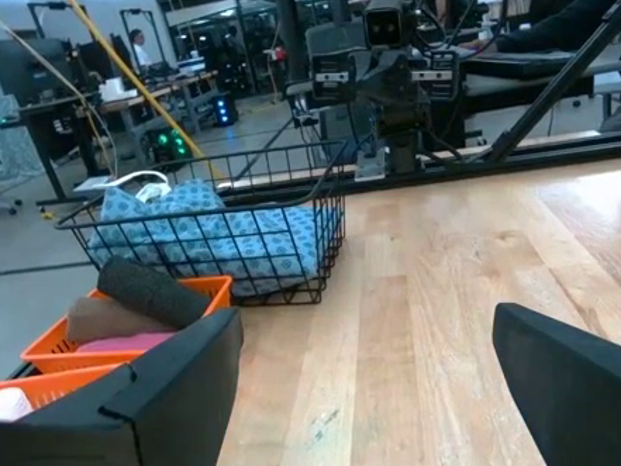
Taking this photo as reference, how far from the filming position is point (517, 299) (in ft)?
1.383

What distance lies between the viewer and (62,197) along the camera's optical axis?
4.228m

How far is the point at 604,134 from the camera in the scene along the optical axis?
29.40 inches

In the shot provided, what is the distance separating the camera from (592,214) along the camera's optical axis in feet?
1.800

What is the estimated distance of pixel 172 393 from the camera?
0.226 feet

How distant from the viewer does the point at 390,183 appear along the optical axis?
0.752 m

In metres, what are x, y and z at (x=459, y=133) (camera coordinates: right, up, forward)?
(0.372, 0.249, 1.123)

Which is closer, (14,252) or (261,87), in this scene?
(14,252)

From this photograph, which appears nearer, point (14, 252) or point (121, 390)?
point (121, 390)

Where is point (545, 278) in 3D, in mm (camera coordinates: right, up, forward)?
(235, -45, 445)

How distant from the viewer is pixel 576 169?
0.697 meters

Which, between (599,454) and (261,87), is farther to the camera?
(261,87)

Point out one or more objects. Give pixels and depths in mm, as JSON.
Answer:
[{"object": "black bar", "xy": [157, 294], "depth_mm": 411}, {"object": "pink tube", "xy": [116, 347], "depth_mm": 392}]

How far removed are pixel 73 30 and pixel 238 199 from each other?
5.216 metres

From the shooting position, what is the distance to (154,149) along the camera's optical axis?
4780mm

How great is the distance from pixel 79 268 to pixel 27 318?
22.16 inches

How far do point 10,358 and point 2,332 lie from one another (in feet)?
1.075

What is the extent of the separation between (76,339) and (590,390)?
16.73 inches
